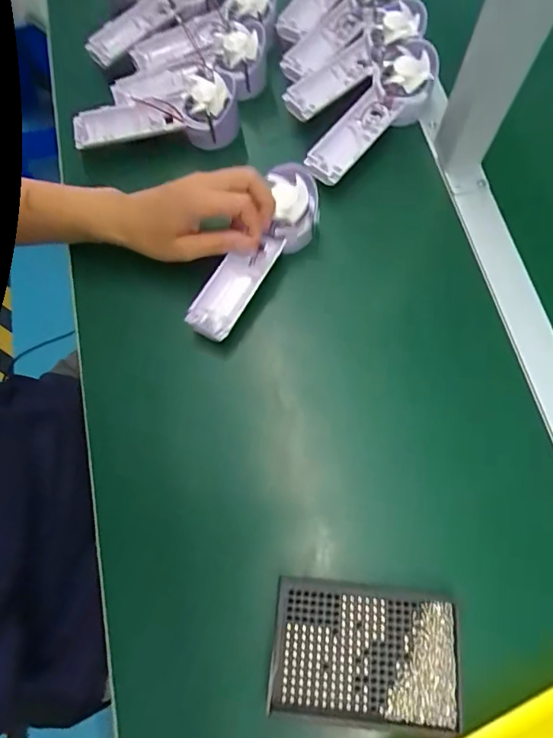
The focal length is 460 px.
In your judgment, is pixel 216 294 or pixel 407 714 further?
pixel 216 294

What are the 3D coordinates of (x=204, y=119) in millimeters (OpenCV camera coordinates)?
(-72, -248, 456)

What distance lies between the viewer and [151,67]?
0.495m

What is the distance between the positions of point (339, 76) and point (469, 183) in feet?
0.577

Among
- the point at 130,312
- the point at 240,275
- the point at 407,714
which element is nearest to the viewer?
the point at 407,714

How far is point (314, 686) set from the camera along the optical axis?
0.336 m

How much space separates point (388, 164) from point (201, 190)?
20.2 cm

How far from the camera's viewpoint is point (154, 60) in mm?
502

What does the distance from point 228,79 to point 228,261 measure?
0.190m

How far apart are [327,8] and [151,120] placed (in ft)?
0.741

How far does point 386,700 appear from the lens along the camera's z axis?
33.0 centimetres

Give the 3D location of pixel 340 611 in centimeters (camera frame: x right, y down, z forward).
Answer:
(4.9, 18.4, 34.9)

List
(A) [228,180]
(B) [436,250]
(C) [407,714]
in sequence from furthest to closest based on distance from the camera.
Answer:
(B) [436,250]
(A) [228,180]
(C) [407,714]

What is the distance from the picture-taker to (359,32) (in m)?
0.480

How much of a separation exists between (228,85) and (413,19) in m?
0.195

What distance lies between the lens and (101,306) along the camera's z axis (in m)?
0.697

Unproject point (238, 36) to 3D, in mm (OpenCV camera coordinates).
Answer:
(-39, -336, 463)

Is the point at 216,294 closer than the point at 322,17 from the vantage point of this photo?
Yes

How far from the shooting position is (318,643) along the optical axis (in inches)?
13.55

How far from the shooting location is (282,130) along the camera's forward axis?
1.609 feet

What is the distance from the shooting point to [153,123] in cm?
48.6

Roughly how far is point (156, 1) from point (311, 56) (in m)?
0.186
